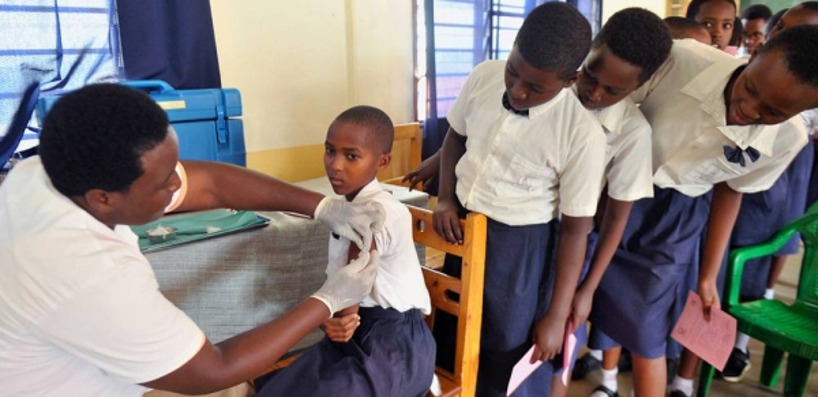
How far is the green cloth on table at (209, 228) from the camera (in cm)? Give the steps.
Opposite edges: (139, 245), (267, 217)
Real size ≈ 33.9 cm
Size in the image = √((267 - 139)² + (245 - 217)²) = 131 px
Focal length ≈ 540 px
Distance from the camera = focal length · real size / size in the image = 540 · 33.9 / 131 = 139.7 cm
